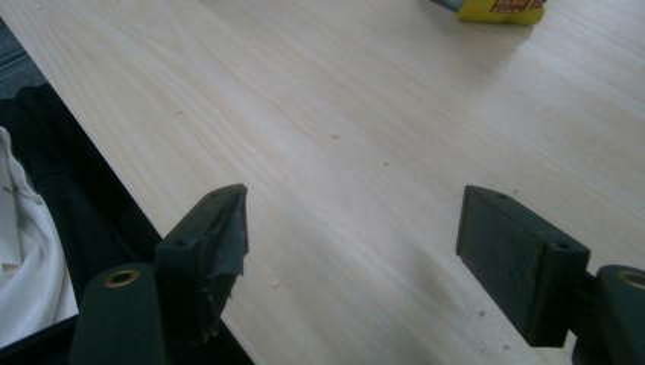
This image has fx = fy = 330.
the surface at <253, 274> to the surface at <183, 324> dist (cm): 5.9
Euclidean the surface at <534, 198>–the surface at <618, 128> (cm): 6.0
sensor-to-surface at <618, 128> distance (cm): 15.0
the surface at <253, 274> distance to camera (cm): 12.3
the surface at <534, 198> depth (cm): 13.5
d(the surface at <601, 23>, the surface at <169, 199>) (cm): 24.7
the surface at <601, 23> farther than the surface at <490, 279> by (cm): 10.4
